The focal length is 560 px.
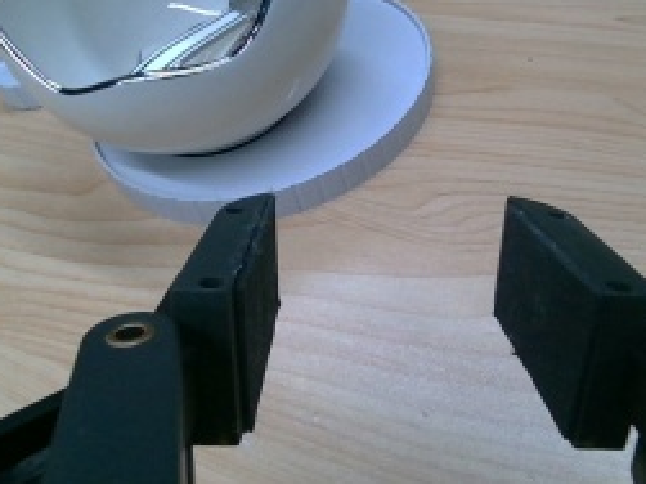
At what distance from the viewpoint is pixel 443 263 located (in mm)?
199

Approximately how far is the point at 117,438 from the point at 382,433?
12.4 cm

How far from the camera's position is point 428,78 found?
0.246 metres

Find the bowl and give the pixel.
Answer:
(173, 21)

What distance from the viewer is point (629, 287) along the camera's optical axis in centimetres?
7.2

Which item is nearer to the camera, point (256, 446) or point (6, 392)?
point (256, 446)

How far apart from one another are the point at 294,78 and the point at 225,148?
0.044m

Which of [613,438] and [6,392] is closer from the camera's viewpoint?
[613,438]

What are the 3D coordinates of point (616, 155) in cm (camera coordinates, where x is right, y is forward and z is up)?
(11.5, 21.3, 3.4)

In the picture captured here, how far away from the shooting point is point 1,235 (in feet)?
0.840

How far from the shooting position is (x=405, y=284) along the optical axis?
19.7 centimetres

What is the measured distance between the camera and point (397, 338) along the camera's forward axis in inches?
7.27

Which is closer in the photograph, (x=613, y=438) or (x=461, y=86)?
(x=613, y=438)

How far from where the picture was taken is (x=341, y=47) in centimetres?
26.9

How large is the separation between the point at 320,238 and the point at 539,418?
10.0 centimetres

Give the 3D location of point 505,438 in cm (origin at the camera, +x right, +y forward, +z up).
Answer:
(5.2, 15.9, -5.6)

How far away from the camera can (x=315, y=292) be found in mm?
202

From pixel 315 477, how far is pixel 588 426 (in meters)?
0.103
